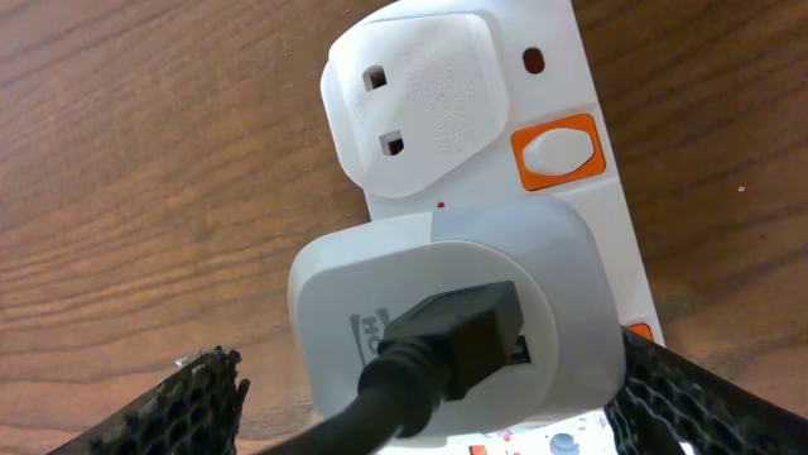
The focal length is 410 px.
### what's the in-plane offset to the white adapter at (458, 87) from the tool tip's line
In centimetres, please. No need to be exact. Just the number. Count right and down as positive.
(1, -6)

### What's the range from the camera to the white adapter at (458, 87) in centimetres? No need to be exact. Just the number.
10

